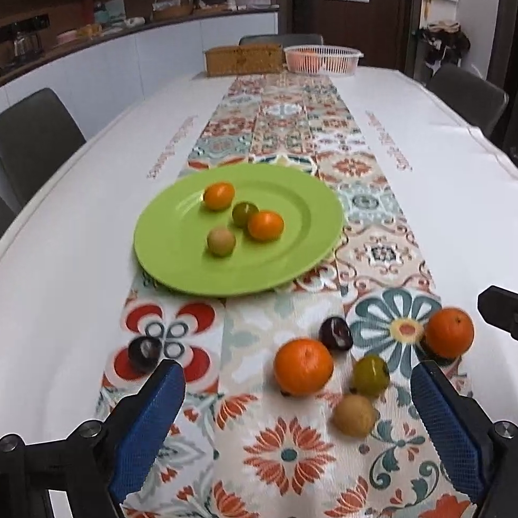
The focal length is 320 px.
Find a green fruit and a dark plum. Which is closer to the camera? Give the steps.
Green fruit: pixel (370, 374), depth ≈ 20.4 cm
Dark plum: pixel (336, 333), depth ≈ 22.7 cm
Depths: 20.4 < 22.7
Closer to the camera: green fruit
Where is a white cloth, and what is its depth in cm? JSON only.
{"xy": [460, 172], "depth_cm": 45.1}
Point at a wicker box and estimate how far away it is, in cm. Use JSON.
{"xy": [242, 60], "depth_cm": 87.2}
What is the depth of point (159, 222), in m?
0.33
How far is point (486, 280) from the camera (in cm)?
29.2
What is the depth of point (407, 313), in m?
0.27
